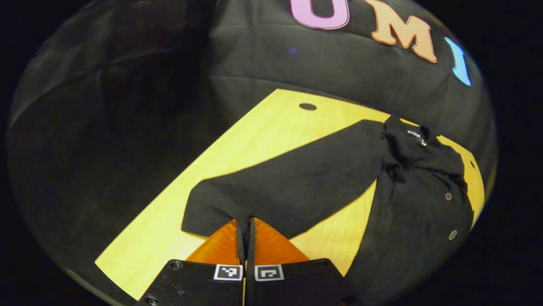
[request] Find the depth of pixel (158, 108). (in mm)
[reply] 441 mm
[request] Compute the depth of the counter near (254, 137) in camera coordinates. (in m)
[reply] 0.297 m
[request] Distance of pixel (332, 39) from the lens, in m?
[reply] 0.495 m
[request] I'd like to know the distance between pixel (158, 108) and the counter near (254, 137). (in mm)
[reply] 404 mm
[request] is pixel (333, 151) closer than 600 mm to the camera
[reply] yes
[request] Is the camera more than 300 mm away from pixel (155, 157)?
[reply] yes
